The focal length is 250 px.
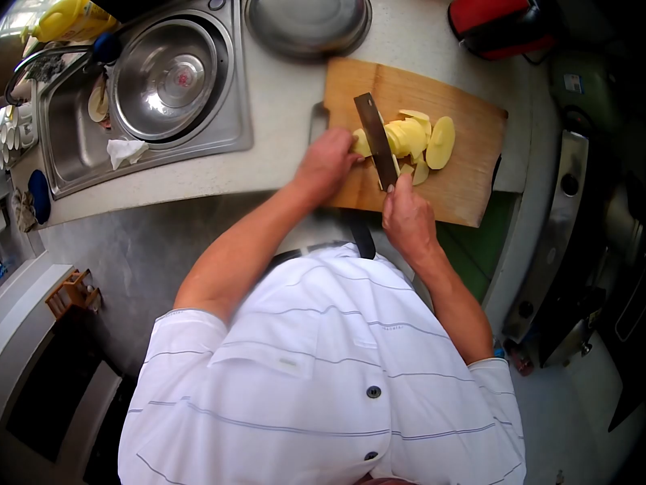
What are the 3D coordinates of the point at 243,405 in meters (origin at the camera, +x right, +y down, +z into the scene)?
(-0.058, 0.123, 0.151)

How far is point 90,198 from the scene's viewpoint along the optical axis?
46.7 centimetres

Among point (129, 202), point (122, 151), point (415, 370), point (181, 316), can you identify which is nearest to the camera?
point (415, 370)

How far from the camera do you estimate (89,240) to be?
128.9 cm

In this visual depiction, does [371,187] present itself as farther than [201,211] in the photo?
No

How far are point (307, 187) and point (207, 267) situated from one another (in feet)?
0.61

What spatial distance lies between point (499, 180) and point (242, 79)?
22.69 inches

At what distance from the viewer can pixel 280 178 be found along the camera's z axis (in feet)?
1.58

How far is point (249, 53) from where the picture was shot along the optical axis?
1.140 ft

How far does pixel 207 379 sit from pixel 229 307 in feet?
0.52

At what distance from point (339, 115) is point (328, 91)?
47 mm

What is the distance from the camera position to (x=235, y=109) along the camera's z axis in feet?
1.32

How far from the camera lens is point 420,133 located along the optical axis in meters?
0.38

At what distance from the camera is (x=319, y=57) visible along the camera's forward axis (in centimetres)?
35.9

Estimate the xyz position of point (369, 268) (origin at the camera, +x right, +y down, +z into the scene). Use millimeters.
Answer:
(65, 35, 340)

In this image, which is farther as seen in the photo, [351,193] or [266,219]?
[351,193]

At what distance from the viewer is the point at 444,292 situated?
0.34 metres

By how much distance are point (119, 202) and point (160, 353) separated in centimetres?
50.8

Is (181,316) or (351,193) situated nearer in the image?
(181,316)

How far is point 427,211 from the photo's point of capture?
348 mm

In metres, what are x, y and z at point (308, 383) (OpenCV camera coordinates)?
(-0.010, 0.110, 0.173)

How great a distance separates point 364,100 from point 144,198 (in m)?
0.52

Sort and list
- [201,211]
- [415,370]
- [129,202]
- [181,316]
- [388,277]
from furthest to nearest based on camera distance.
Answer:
[201,211]
[129,202]
[388,277]
[181,316]
[415,370]
